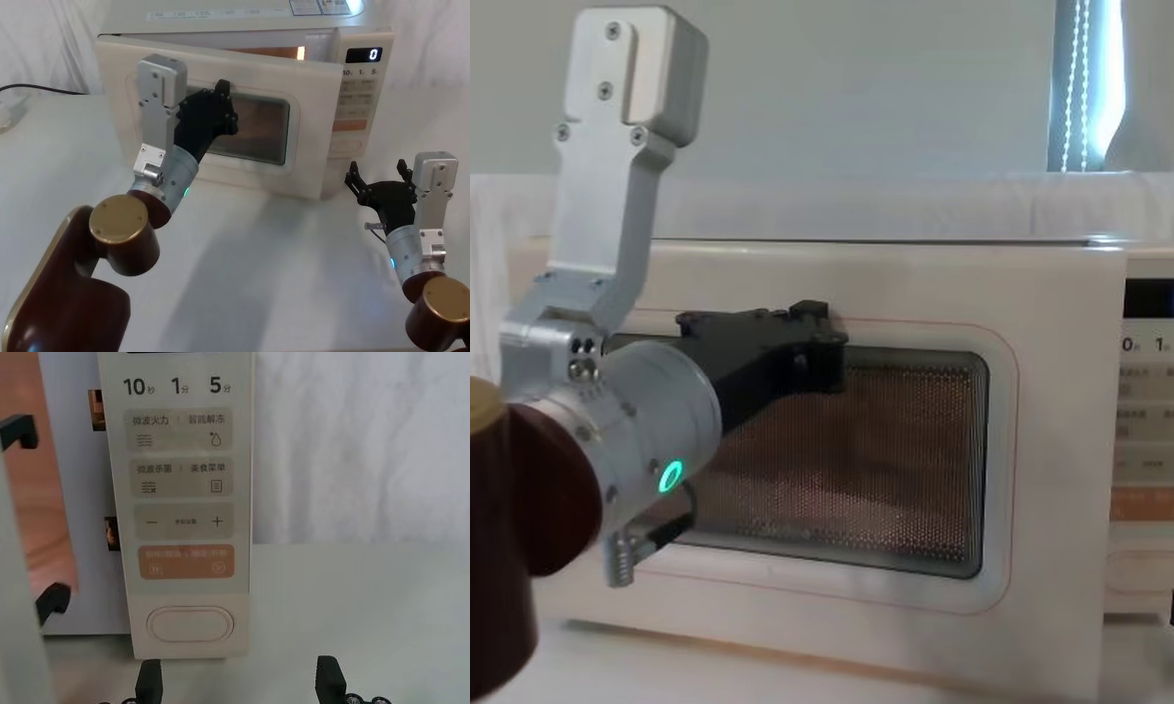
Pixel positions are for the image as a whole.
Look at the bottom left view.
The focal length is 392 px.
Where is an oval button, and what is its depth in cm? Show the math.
Position in the image: (191, 626)
Opposite edges: (147, 624), (233, 624)
Span in pixels = 233 - 147 = 86 px
Physical span ≈ 5.8 cm
Depth = focal length · physical span / span in pixels = 392 · 5.8 / 86 = 26.4 cm
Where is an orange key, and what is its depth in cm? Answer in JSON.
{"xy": [187, 562], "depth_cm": 24.4}
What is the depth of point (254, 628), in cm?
32.4
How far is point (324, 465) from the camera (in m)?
0.537
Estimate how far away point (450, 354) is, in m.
0.476
